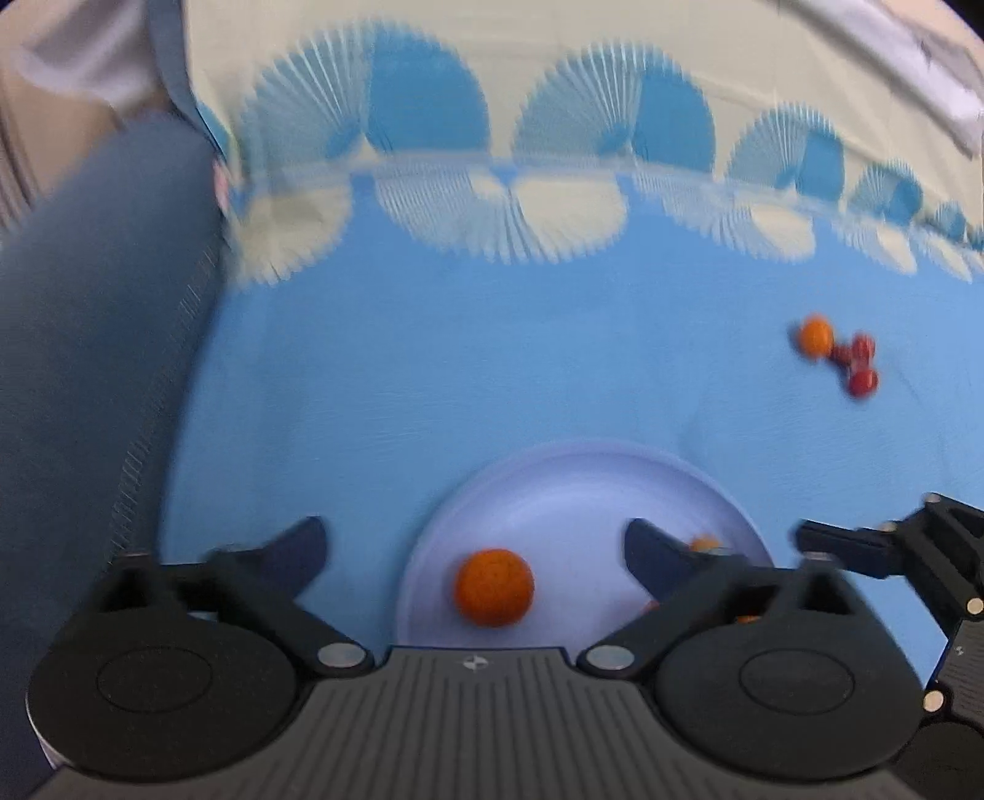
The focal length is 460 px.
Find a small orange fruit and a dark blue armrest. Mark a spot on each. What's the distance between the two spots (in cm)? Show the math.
Small orange fruit: pixel (493, 584), depth ~ 20.0 cm
Dark blue armrest: pixel (111, 279), depth ~ 21.0 cm
Offset in the image plane ~ 29.0 cm
Depth offset = 21.0 - 20.0 = 1.0 cm
Straight-line distance = sqrt(offset in the image plane**2 + depth offset**2) = sqrt(29.0**2 + 1.0**2) = 29.0 cm
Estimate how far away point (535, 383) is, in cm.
31.4
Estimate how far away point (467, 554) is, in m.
0.222
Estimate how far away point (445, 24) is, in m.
0.346
